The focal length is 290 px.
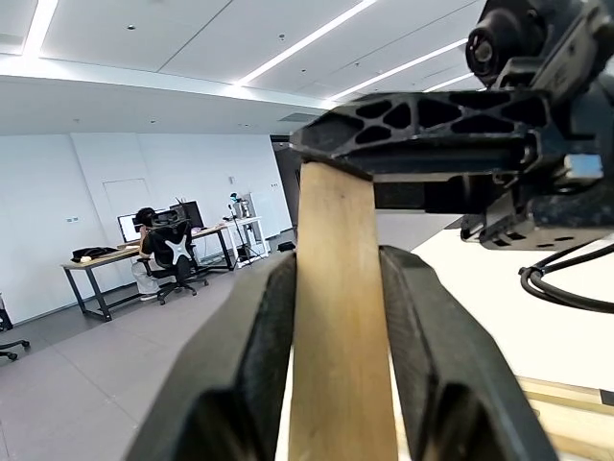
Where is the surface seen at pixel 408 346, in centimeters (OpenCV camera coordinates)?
(2.0, 2.3, 6.7)

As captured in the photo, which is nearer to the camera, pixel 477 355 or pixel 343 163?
pixel 477 355

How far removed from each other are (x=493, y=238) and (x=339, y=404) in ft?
0.328

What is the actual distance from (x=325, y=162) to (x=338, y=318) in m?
0.052

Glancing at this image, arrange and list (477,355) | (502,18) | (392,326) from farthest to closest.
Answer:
(502,18) > (392,326) > (477,355)

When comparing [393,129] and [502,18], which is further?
[502,18]

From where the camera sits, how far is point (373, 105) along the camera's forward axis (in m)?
0.098

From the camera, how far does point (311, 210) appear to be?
0.321ft

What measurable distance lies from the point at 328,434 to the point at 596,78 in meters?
0.155

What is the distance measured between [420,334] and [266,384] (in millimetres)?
35

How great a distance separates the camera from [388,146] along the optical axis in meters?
0.097

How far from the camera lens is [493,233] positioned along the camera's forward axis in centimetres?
13.0

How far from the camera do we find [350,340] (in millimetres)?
86

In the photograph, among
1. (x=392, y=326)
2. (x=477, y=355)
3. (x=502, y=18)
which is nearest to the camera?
(x=477, y=355)

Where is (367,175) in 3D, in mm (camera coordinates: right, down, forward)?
(16, -24, 100)

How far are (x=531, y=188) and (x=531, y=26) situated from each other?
120 millimetres

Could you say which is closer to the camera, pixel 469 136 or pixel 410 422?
pixel 410 422

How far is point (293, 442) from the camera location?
80 millimetres

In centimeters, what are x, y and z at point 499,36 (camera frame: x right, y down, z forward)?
(10.5, -12.3, 16.9)

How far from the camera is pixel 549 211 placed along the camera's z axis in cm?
10.8

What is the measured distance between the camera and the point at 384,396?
8.2 cm

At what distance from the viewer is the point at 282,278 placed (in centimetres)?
8.2
